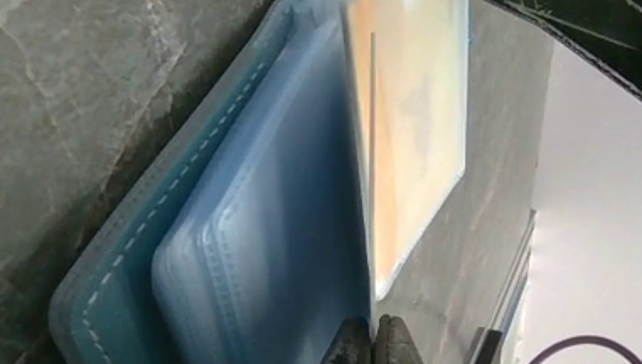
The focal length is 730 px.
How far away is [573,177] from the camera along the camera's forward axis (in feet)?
2.221

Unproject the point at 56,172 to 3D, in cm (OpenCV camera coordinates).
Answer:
(-3.2, -0.1, 9.3)

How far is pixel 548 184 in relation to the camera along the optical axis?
2.267 ft

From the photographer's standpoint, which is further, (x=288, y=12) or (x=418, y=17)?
(x=418, y=17)

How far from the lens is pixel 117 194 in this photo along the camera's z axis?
0.105m

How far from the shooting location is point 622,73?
227 mm

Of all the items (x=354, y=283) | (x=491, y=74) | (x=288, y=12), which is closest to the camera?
(x=288, y=12)

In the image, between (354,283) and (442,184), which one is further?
(442,184)

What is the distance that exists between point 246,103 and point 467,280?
0.960 feet

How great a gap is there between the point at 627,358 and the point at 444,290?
46.6cm

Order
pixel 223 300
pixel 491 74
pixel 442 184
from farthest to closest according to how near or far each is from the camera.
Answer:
pixel 491 74, pixel 442 184, pixel 223 300

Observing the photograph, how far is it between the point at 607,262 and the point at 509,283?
0.526ft

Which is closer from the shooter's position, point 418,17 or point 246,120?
point 246,120

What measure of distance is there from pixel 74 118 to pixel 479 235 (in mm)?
331

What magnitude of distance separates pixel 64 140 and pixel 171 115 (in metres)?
0.022

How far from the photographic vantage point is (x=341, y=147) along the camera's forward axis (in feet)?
0.498

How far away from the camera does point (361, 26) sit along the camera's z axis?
15.1 cm

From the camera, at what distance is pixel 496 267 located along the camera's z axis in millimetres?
499

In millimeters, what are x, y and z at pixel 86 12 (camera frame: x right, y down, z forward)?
(-29, -21, 94)

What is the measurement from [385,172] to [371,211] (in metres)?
0.011

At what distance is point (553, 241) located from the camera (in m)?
0.715

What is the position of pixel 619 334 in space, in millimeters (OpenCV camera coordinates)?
(308, 157, 717)

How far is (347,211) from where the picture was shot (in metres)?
0.161
